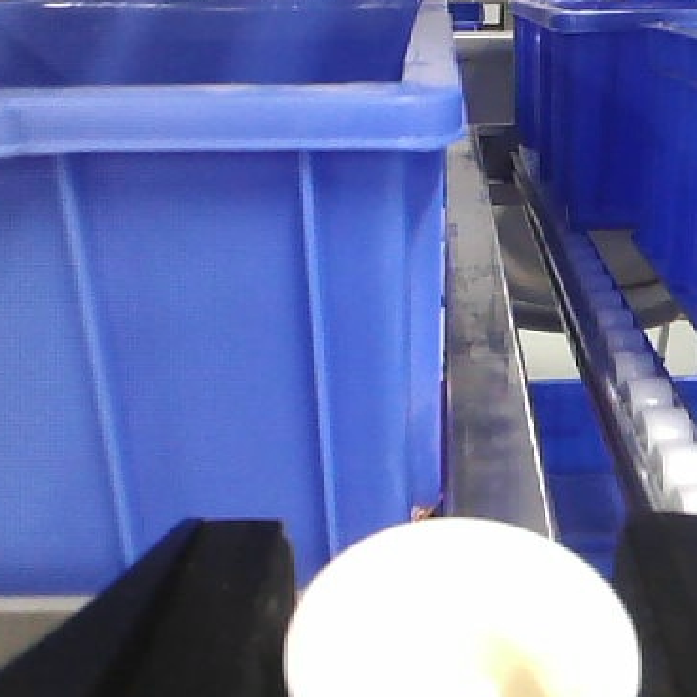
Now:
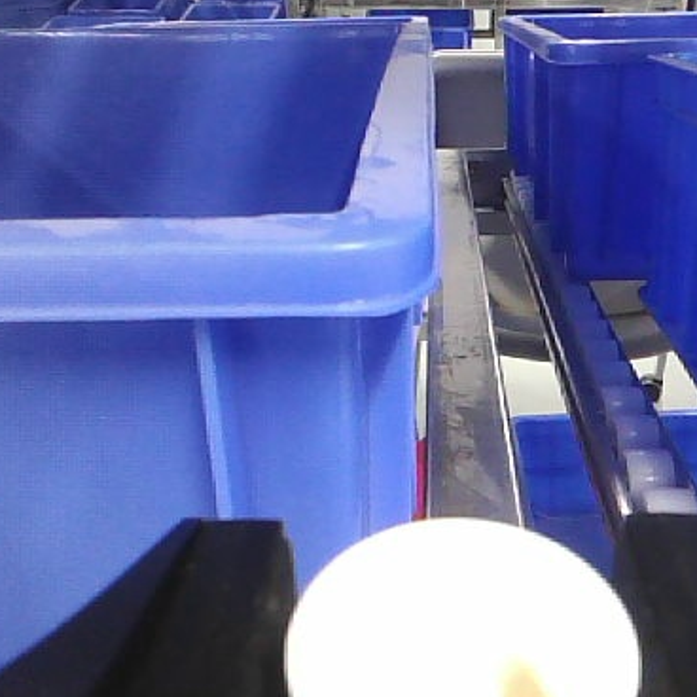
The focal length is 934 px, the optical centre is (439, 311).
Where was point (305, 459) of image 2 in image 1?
[368, 268]
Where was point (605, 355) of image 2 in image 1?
[599, 285]
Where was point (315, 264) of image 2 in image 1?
[381, 112]
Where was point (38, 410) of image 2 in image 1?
[182, 227]
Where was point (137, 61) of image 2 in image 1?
[188, 28]
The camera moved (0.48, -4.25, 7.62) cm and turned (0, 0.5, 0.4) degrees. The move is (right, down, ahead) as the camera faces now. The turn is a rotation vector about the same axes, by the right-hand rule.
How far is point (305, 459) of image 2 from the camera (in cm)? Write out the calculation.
Match in image 1: (368, 268)
Lens distortion: small
Corrected for the turn = (368, 268) rotated by (0, -0.5, -0.4) degrees = (359, 268)
Disparity in y = 268 - 459 = -191 px
Pixels from centre = 268 - 311 = -43 px
Depth = (focal length * move down - pixels from centre * move ahead) / disparity = (934 * (-4.25) - (-43) * 7.62) / (-191) = (-3969.5 - (-327.66)) / (-191) = -3641.84 / (-191) = 19.1 cm
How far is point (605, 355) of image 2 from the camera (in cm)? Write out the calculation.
Match in image 1: (599, 285)
Lens distortion: small
Corrected for the turn = (599, 285) rotated by (0, -0.5, -0.4) degrees = (590, 284)
Disparity in y = 284 - 355 = -71 px
Pixels from centre = 284 - 311 = -27 px
Depth = (focal length * move down - pixels from centre * move ahead) / disparity = (934 * (-4.25) - (-27) * 7.62) / (-71) = (-3969.5 - (-205.74)) / (-71) = -3763.76 / (-71) = 53.0 cm
